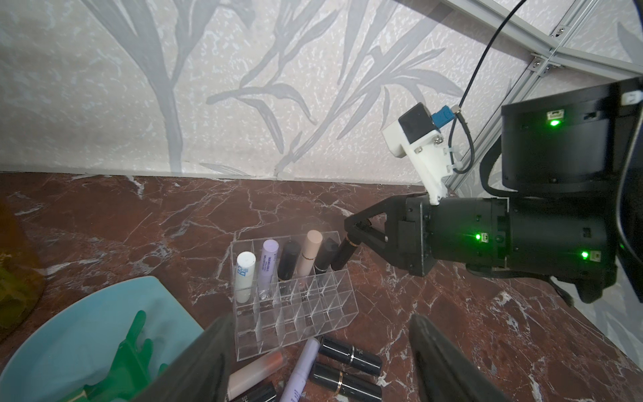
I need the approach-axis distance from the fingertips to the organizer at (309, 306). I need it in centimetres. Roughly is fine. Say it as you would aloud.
Fifteen centimetres
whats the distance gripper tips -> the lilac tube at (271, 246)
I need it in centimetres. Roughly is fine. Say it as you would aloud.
Sixteen centimetres
